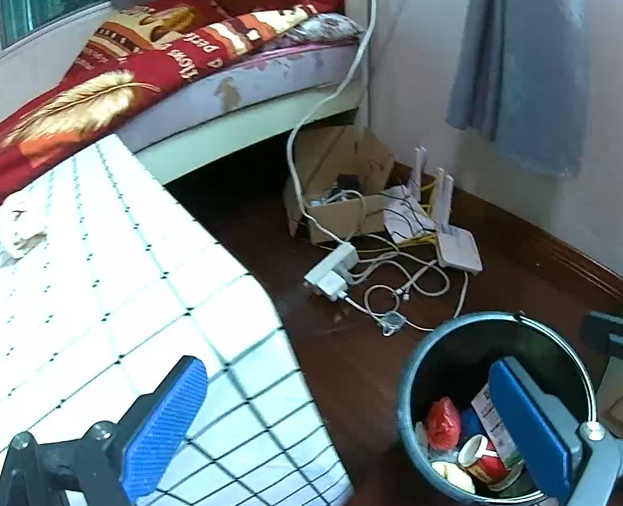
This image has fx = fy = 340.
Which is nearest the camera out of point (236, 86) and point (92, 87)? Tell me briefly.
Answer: point (92, 87)
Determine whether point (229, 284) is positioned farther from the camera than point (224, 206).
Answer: No
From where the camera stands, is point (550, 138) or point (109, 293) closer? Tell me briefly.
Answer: Point (109, 293), I think.
